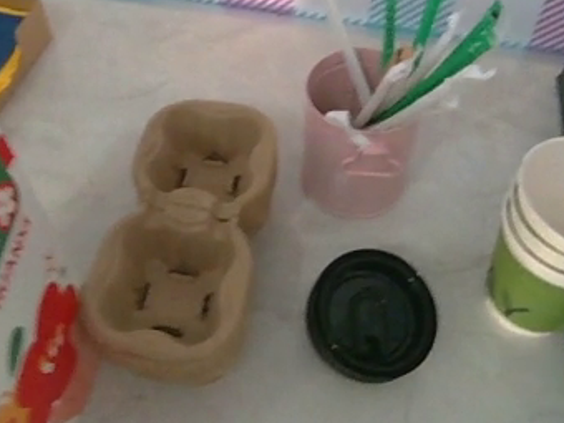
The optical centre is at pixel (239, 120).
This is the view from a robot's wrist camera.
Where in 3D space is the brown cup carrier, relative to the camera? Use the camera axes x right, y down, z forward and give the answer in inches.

-1.4, 3.4, 18.3

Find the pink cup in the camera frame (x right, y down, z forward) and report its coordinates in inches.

3.6, 0.9, 19.1

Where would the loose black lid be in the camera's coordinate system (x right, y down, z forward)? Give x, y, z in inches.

3.8, 5.6, 18.6

